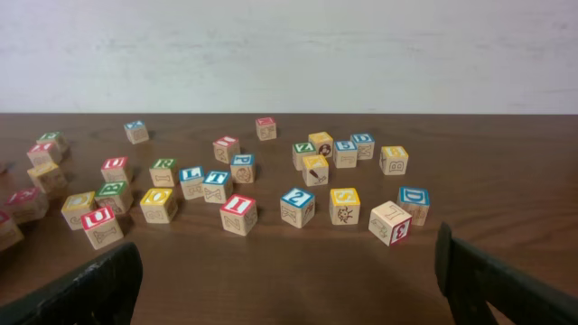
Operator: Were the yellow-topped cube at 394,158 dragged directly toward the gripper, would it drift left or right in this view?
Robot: left
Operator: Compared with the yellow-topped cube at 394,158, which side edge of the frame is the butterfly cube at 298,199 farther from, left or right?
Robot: right
